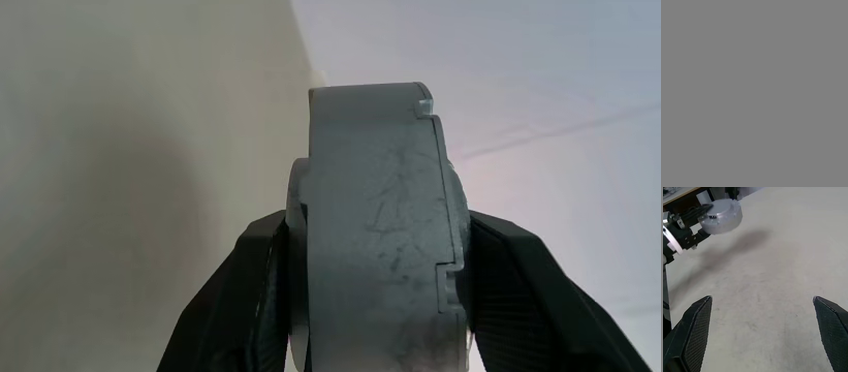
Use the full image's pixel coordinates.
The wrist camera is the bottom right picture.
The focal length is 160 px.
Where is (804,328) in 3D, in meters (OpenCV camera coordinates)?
(0.058, 0.059, 0.198)

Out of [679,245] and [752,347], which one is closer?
[752,347]

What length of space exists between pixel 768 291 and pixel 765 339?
0.084 meters

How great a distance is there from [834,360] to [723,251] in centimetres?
35.9

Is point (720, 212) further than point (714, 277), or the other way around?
point (714, 277)

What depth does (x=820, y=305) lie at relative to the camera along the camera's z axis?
9.7 centimetres

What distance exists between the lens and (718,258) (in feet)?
1.270

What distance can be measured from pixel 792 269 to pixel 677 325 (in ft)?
0.778

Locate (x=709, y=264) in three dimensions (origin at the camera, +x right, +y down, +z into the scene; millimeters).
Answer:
(-109, -36, 379)

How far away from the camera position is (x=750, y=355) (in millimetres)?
192

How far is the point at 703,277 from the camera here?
348mm

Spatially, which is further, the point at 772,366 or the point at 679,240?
the point at 679,240

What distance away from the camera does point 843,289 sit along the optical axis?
223 mm

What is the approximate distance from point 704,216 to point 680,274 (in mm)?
175

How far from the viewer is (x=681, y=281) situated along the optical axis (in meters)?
0.363

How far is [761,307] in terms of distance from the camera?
0.241m

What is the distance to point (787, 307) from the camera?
22.7 cm

